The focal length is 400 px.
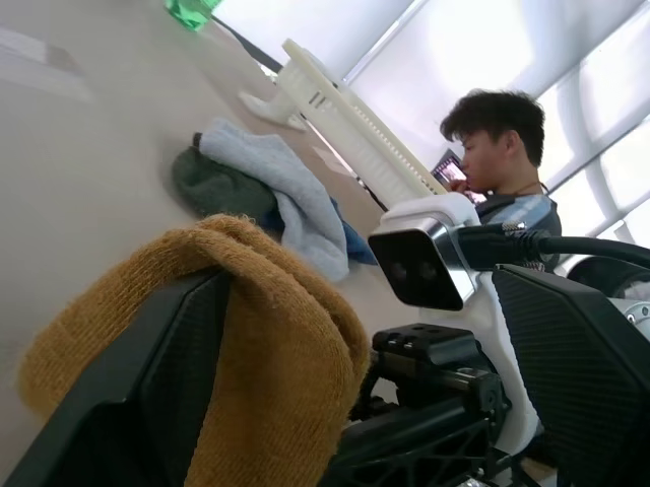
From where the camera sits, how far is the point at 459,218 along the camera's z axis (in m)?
0.17

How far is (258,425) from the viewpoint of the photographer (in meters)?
0.10

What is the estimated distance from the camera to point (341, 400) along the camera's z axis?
3.65 inches

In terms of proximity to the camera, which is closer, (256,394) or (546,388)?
(546,388)

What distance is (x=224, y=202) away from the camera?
0.26 meters

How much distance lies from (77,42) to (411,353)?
1.154 feet

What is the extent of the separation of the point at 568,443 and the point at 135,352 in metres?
0.08

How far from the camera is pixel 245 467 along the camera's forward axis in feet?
0.32

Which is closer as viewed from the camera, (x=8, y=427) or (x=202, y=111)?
(x=8, y=427)

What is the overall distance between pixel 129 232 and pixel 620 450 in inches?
8.37

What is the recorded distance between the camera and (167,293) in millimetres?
77

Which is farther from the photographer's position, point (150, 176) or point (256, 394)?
point (150, 176)

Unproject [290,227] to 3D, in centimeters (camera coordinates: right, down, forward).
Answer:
(-2.8, -1.6, 30.6)

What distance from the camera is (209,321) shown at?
8.4cm

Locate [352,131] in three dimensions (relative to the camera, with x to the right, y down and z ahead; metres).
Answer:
(0.030, -0.138, 0.467)

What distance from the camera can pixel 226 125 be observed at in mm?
283

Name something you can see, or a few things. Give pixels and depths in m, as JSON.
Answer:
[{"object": "person", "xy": [499, 141], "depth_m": 0.962}, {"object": "sock", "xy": [273, 334], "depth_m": 0.096}]

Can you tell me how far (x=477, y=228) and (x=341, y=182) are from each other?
45.8 centimetres
